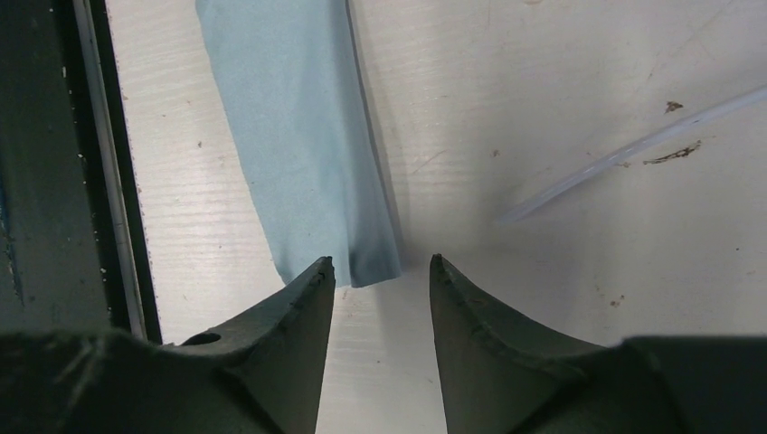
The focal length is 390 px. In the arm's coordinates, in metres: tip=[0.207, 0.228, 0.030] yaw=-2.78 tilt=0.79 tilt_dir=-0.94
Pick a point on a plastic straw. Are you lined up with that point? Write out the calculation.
Plastic straw: pixel (633, 149)
Going straight down, the gripper lands at: (390, 258)
Gap right in the image ≈ 0.088 m
Gap up in the image ≈ 0.044 m
Image right, in the arm's axes = (cos(yaw), sin(yaw)) = (cos(-2.78), sin(-2.78)) = (-0.935, -0.354)
Image up, in the arm's axes = (-sin(yaw), cos(yaw)) = (0.354, -0.935)
Move = gap right · image right + gap up · image up = 0.088 · (-0.935, -0.354) + 0.044 · (0.354, -0.935) = (-0.067, -0.072) m
Target = tip + move = (0.207, 0.228) + (-0.067, -0.072) = (0.140, 0.156) m
Distance to move = √((-0.067)² + (-0.072)²) = 0.098 m
Lined up (within 0.02 m)? 0.098 ≥ 0.02, so no
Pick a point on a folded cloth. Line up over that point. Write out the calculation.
Folded cloth: pixel (290, 136)
Going straight down, the gripper lands at: (390, 258)
Gap right in the image ≈ -0.044 m
Gap up in the image ≈ 0.052 m
Image right, in the arm's axes = (cos(yaw), sin(yaw)) = (cos(-2.78), sin(-2.78)) = (-0.935, -0.354)
Image up, in the arm's axes = (-sin(yaw), cos(yaw)) = (0.354, -0.935)
Move = gap right · image right + gap up · image up = -0.044 · (-0.935, -0.354) + 0.052 · (0.354, -0.935) = (0.060, -0.033) m
Target = tip + move = (0.207, 0.228) + (0.060, -0.033) = (0.267, 0.195) m
Distance to move = √(0.060² + (-0.033)²) = 0.068 m
Already lined up (within 0.02 m)? 0.068 ≥ 0.02, so no
